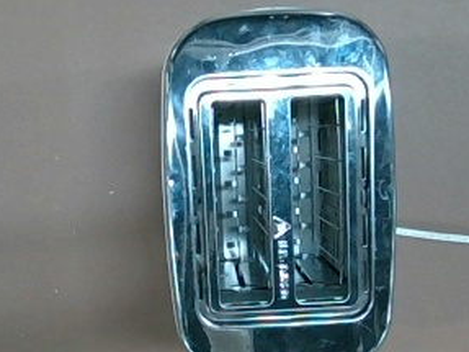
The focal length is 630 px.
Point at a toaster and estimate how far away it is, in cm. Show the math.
Pixel: (278, 212)
Endpoints: (164, 198), (394, 191)
Apparent span = sqrt((394 - 164)^2 + (198 - 191)^2) = 230 px
Actual span ≈ 15.4 cm
Distance = focal length * actual span / apparent span = 630 * 15.4 / 230 = 42.2 cm
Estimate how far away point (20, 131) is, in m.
0.59
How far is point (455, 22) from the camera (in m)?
0.58
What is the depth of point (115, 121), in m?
0.59
